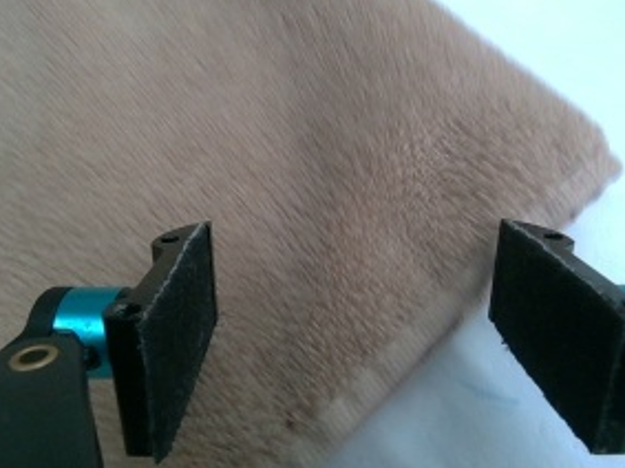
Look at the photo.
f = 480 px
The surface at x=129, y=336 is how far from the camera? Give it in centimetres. approx. 6.5 centimetres
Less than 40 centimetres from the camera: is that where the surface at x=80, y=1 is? yep
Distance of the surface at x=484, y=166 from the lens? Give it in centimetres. approx. 11.3 centimetres
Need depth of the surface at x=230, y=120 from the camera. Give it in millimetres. approx. 130 millimetres
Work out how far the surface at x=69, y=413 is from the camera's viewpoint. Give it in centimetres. approx. 5.4 centimetres
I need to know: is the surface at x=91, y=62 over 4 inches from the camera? yep
